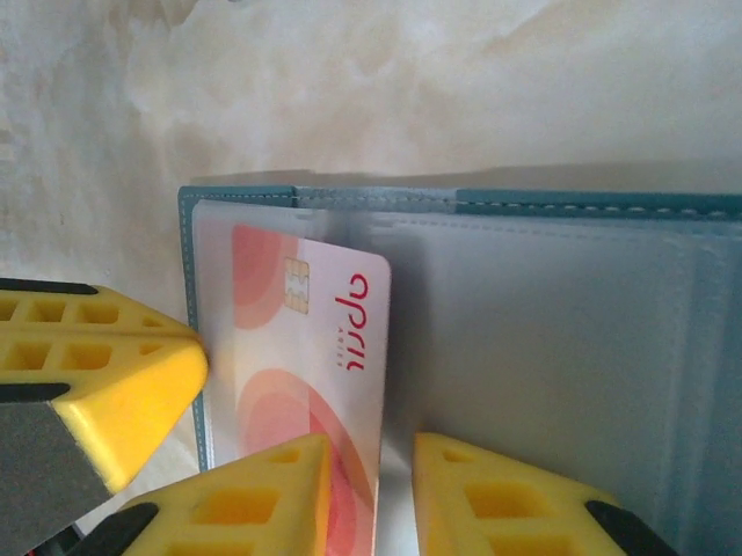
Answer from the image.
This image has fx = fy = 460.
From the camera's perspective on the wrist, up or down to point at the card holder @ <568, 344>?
That's a move up.
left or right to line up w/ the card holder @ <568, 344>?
Right, judging by the image.
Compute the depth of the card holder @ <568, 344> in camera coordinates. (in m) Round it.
0.07 m from the camera.
